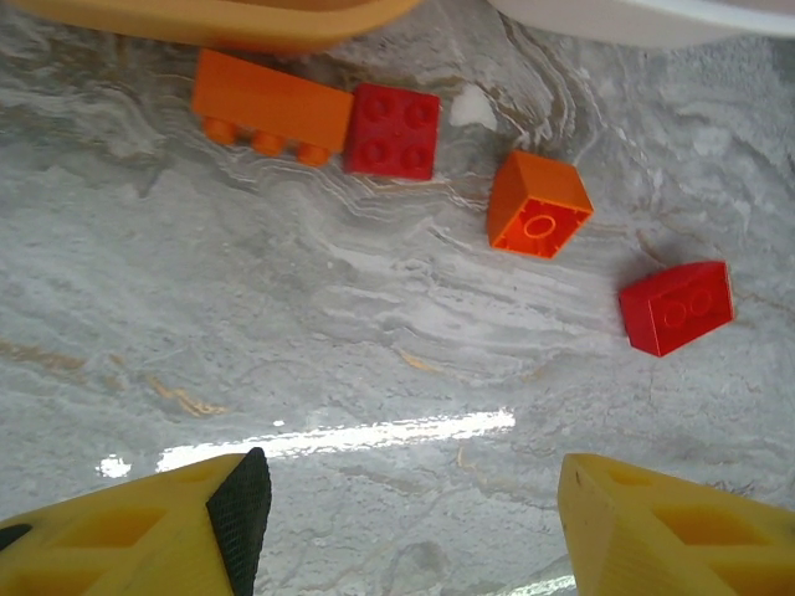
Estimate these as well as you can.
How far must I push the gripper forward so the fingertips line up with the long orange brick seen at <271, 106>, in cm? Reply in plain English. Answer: Along the gripper's pointing direction, the long orange brick seen at <271, 106> lies ahead of the fingertips by 9.6 cm.
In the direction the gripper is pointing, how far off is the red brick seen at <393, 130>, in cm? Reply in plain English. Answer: In the pointing direction, the distance still to close between the jaws and the red brick seen at <393, 130> is 11.9 cm.
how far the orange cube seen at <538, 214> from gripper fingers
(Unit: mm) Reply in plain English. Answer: Straight-line range from the fingertips to the orange cube seen at <538, 214>: 137 mm.
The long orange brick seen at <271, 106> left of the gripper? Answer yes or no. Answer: Yes.
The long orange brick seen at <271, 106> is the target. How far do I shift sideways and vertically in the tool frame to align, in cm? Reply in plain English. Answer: To line the gripper up with the long orange brick seen at <271, 106> in its own frame, it should move 4.4 cm left and 6.0 cm up.
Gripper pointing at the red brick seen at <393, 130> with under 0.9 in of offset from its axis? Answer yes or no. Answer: No.
